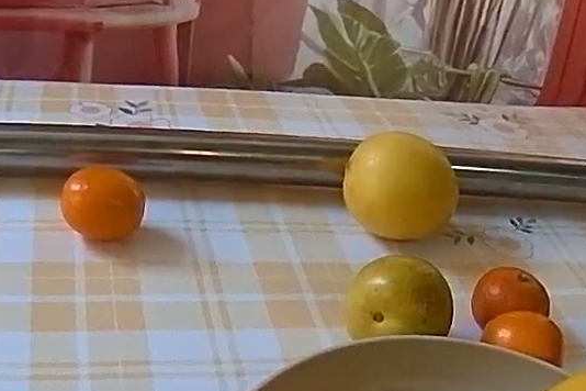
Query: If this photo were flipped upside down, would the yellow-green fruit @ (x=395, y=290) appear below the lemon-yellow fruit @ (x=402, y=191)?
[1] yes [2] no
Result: [2]
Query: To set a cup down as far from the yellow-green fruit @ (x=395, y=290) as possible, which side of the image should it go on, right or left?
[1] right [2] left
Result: [2]
